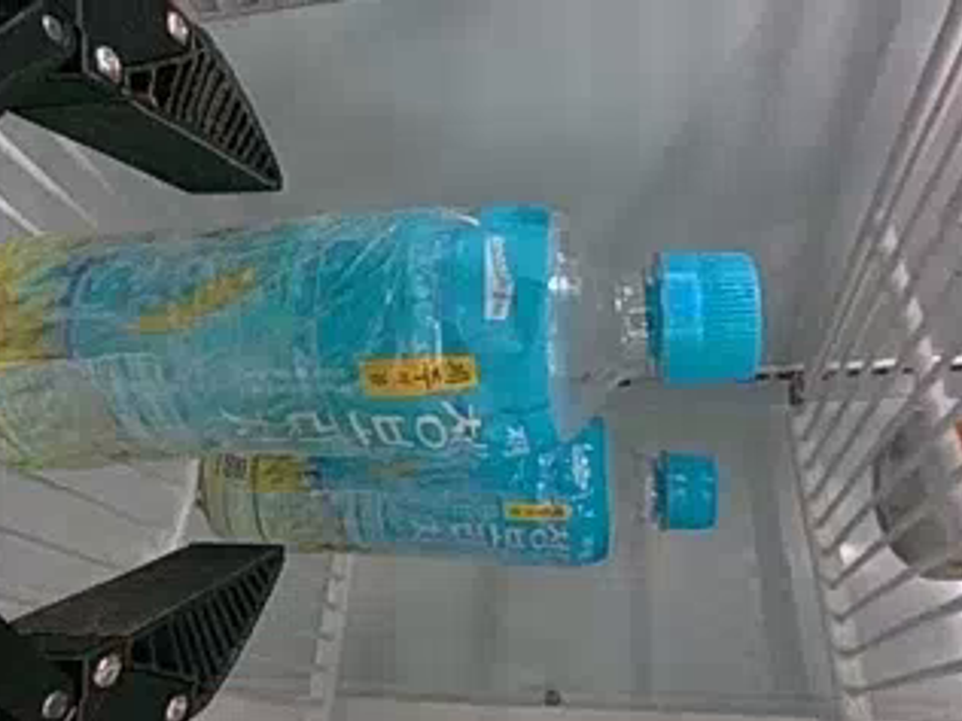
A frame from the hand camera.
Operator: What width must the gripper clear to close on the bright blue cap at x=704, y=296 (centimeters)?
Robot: 2.3 centimeters
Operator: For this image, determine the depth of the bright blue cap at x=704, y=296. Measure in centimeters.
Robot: 14.3 centimeters
